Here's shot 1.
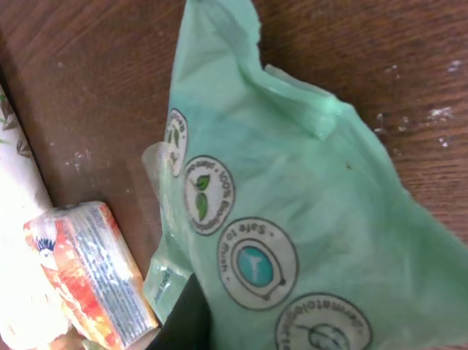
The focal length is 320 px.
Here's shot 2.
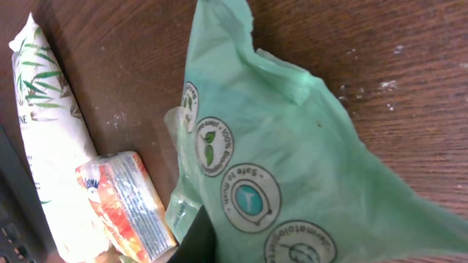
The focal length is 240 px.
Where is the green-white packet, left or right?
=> right
